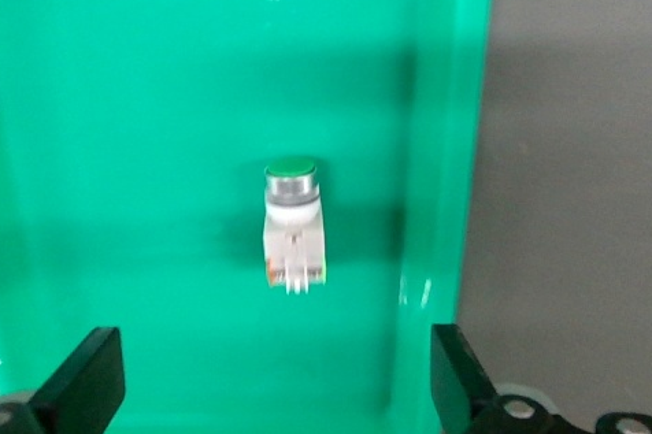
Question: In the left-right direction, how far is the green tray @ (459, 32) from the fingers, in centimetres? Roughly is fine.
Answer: About 8 centimetres to the right.

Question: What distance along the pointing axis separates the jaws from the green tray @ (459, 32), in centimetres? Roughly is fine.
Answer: 8 centimetres in the pointing direction.

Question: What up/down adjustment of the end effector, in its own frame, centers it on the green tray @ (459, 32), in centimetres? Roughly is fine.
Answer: It's 11 centimetres up in the gripper's frame.

